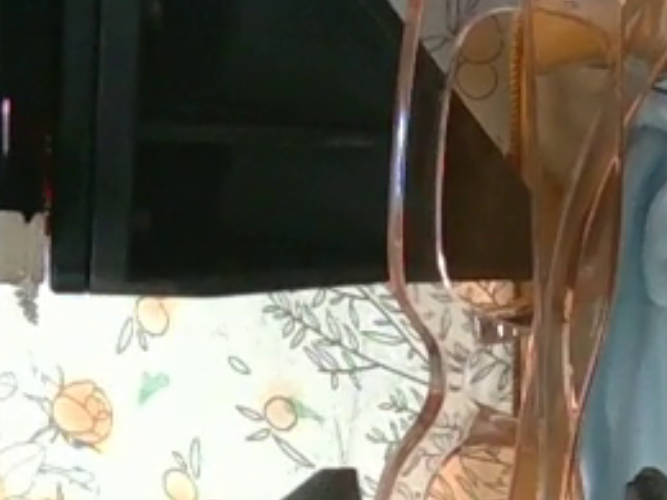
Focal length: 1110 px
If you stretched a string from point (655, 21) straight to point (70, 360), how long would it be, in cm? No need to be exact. 16 centimeters
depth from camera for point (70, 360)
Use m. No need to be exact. 0.28 meters
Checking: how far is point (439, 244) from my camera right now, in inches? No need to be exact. 7 inches
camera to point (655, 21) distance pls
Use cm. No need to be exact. 19 centimeters
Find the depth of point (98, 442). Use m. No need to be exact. 0.28 meters
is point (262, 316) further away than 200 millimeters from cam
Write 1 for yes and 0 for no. 1
